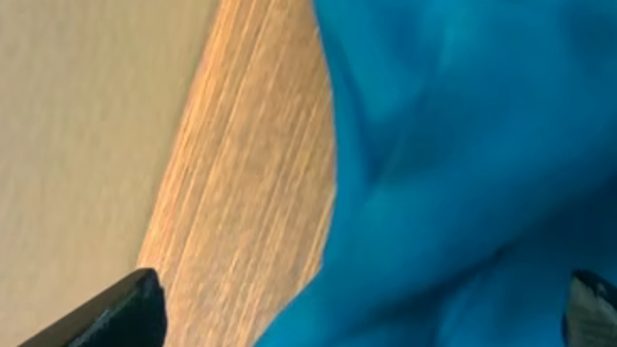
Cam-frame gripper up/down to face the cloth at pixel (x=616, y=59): Up
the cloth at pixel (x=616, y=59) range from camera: 11.0cm
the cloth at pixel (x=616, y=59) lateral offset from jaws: 5.1cm to the right
